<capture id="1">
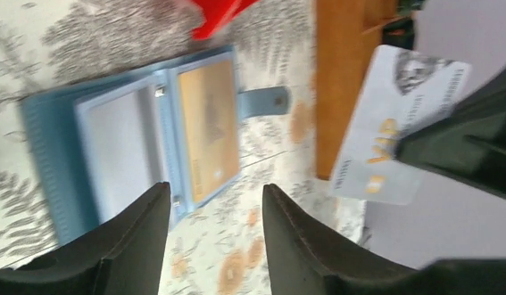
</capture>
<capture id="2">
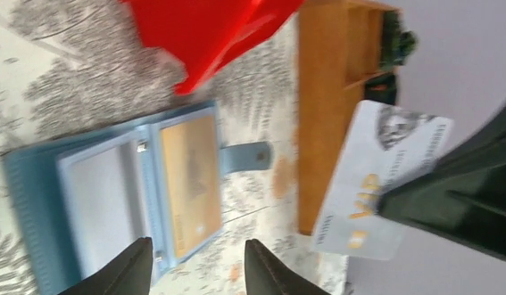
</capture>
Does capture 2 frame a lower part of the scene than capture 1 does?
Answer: No
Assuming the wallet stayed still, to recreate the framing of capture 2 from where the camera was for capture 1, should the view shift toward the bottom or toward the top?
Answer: Toward the top
